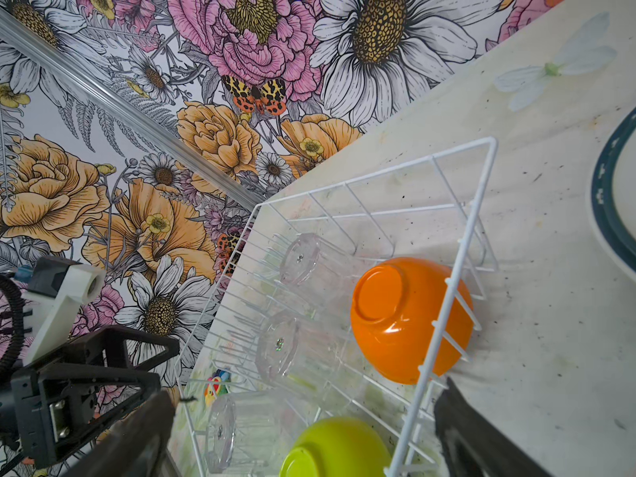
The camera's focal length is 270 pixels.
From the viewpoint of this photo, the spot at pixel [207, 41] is five hundred sixty millimetres away.
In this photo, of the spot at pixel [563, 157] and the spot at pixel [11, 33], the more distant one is the spot at pixel [11, 33].
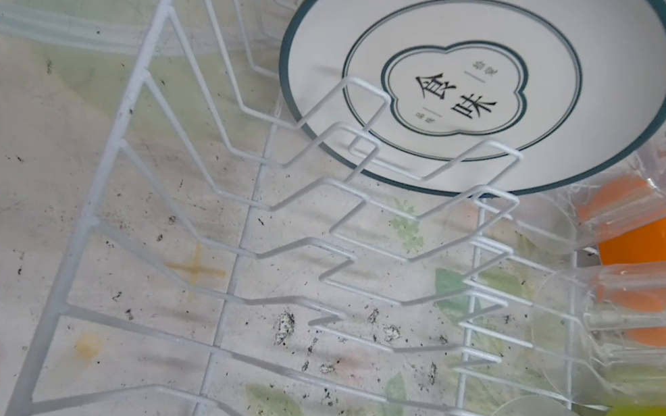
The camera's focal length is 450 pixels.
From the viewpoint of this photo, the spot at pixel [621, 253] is three hundred eleven millimetres away.
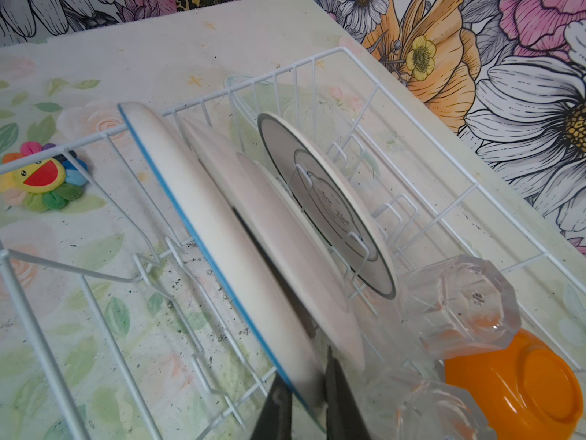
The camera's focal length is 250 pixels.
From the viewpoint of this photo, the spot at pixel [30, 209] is two hundred sixty-nine millimetres away.
